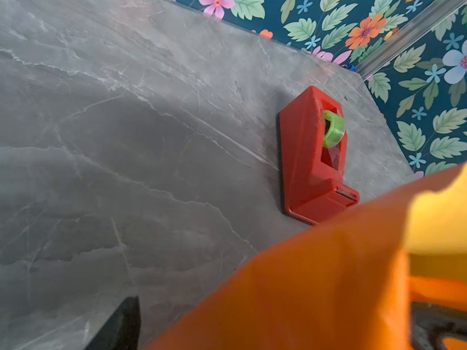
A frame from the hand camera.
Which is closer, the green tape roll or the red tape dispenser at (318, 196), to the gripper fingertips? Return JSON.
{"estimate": "red tape dispenser"}

